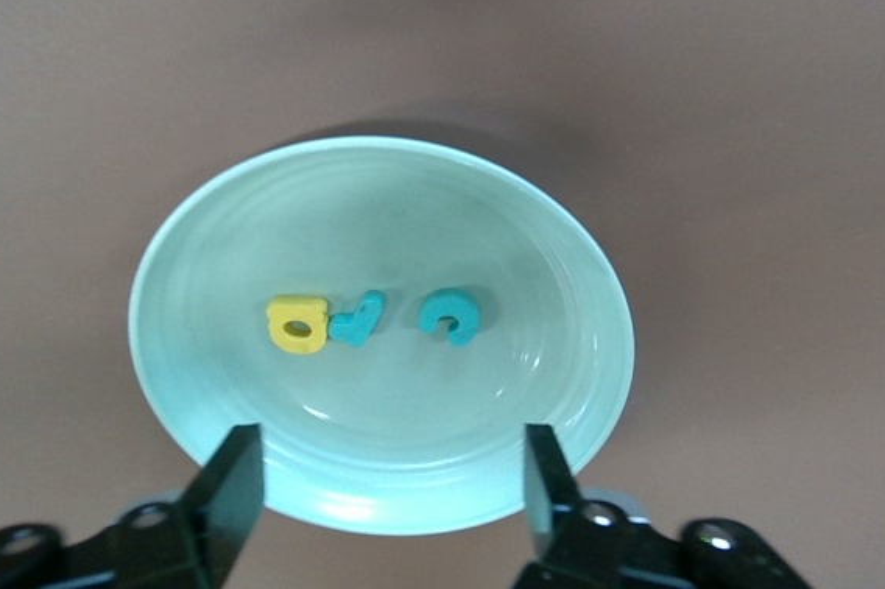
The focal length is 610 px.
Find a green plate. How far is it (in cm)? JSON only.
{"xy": [396, 215], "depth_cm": 22.6}
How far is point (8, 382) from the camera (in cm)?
28.0
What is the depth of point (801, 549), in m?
0.318
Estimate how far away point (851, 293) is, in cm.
24.6
